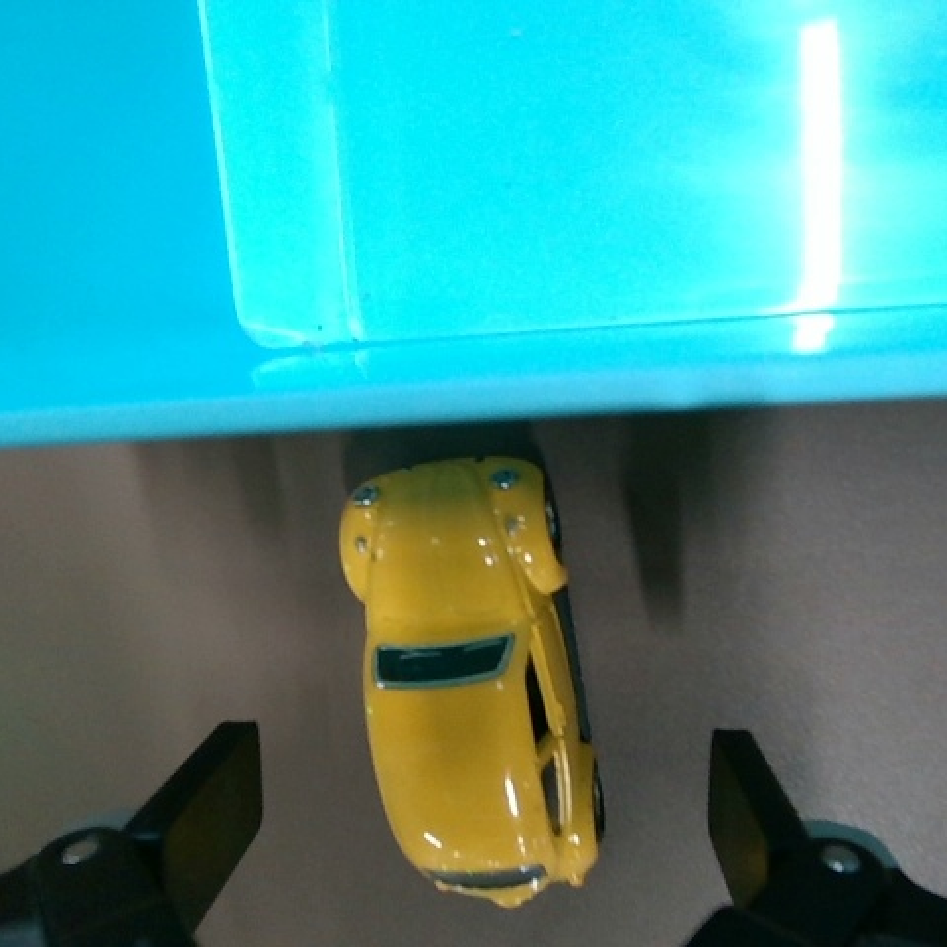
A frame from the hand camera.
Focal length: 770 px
sideways move to the yellow beetle car at pixel (478, 728) (centimetres; count right as positive) ... -0.1
in-plane offset from the gripper's centerline to the turquoise bin at pixel (216, 216) (centimetres; use signs: + is right and up) ... (-6.2, +12.1)
wrist cam up-down from the gripper's centerline to the yellow beetle car at pixel (478, 728) (centimetres; positive means up) ... +1.3
depth of the turquoise bin at pixel (216, 216) (centimetres) ... 17.2
